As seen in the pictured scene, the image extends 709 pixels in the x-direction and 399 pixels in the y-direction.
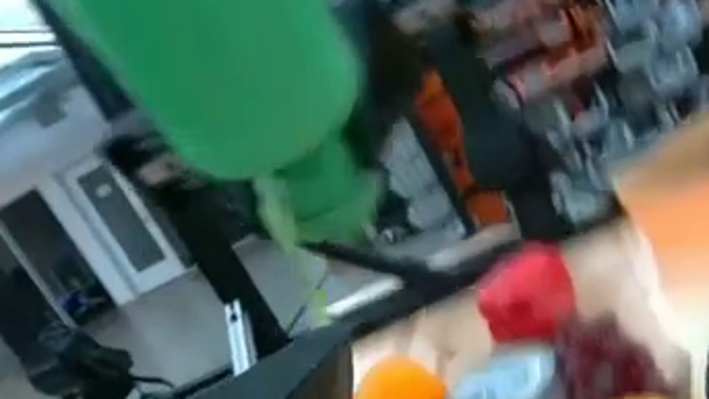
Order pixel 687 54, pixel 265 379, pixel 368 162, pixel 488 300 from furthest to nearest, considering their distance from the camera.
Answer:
pixel 687 54 → pixel 488 300 → pixel 368 162 → pixel 265 379

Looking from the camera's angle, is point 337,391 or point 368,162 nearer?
point 337,391

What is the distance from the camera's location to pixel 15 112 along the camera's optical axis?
4696mm

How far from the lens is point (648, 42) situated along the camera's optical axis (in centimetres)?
201.3

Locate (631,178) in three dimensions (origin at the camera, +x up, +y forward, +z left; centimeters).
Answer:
(2.0, 60.5, -26.3)

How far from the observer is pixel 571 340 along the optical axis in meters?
0.429

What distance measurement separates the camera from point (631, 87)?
2.100 metres

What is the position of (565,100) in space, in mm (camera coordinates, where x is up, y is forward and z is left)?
(333, 2178, -709)

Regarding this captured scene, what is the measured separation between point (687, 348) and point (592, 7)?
187.9 centimetres

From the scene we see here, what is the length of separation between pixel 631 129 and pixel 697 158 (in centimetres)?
158.8

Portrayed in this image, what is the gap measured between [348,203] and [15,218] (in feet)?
16.366

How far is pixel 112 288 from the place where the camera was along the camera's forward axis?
15.720ft

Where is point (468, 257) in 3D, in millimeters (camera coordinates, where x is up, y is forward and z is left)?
(-68, 777, -135)

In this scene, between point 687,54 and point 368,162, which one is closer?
point 368,162

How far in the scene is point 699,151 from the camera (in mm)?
650

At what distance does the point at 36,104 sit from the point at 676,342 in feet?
15.974

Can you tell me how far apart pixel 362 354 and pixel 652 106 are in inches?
67.63

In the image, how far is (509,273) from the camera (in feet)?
1.799

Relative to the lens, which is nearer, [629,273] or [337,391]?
[337,391]

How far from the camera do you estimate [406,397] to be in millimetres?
464

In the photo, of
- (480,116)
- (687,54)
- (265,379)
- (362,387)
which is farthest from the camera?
(687,54)

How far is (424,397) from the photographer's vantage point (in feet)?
1.526
